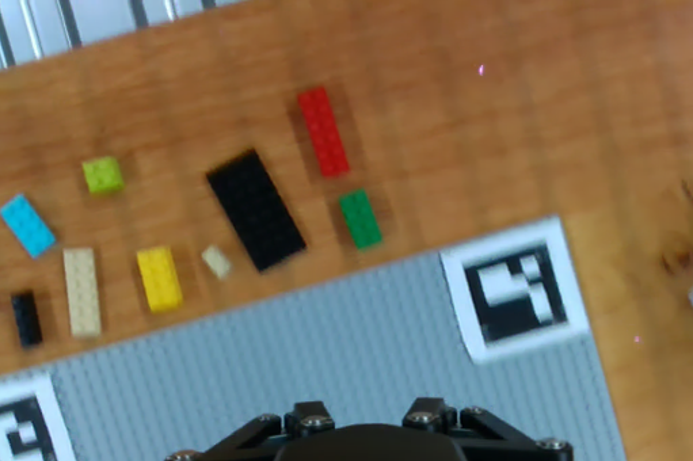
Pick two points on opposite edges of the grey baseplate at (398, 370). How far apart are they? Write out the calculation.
Real size ≈ 33.5 cm
Edge pixels: (27, 370), (601, 370)
Size in pixels = 601 − 27 = 574 px
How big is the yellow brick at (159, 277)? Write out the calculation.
Real size ≈ 3.5 cm
Edge pixels: (152, 249), (167, 309)
Size in pixels = √((167 − 152)² + (309 − 249)²) = 62 px
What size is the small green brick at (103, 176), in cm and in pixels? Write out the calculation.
Real size ≈ 2.0 cm
Edge pixels: (98, 158), (108, 193)
Size in pixels = √((108 − 98)² + (193 − 158)²) = 36 px
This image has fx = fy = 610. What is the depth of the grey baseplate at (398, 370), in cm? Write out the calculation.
Depth = focal length × real size ÷ size in pixels = 610 × 33.5 ÷ 574 = 35.6 cm
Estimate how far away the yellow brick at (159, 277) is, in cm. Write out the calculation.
Depth = focal length × real size ÷ size in pixels = 610 × 3.5 ÷ 62 = 34.4 cm
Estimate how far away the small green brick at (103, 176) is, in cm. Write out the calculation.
Depth = focal length × real size ÷ size in pixels = 610 × 2.0 ÷ 36 = 33.9 cm
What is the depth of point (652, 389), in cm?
36.3
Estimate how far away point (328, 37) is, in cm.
34.7
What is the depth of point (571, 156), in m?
0.35
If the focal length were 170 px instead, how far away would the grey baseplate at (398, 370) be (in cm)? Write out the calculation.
Depth = focal length × real size ÷ size in pixels = 170 × 33.5 ÷ 574 = 9.9 cm
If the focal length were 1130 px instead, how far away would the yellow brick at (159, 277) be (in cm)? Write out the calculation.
Depth = focal length × real size ÷ size in pixels = 1130 × 3.5 ÷ 62 = 63.8 cm
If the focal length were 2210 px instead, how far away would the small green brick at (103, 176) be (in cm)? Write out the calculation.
Depth = focal length × real size ÷ size in pixels = 2210 × 2.0 ÷ 36 = 122.8 cm
